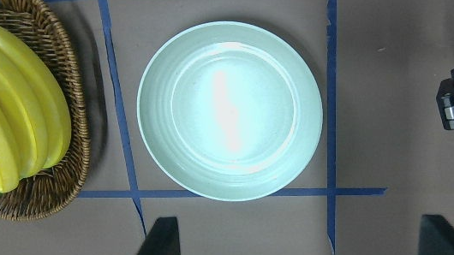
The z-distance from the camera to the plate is 43 cm.
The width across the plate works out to 20 cm.
